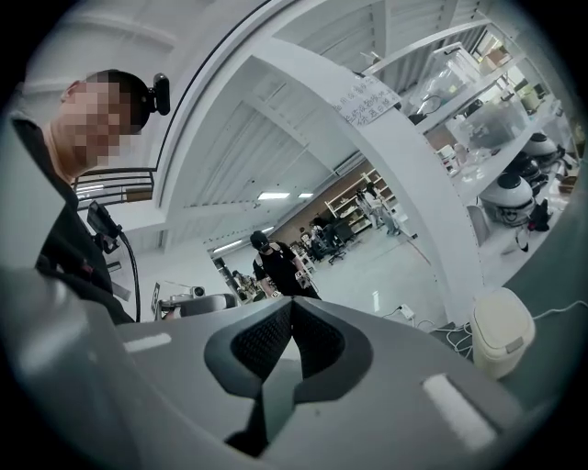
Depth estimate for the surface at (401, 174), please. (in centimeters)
about 48.4cm
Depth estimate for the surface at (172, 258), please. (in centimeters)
about 255.9cm
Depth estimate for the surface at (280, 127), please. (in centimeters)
about 175.3cm
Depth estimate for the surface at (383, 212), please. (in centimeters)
about 337.0cm
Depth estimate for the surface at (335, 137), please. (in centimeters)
about 301.6cm
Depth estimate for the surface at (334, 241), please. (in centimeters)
about 447.8cm
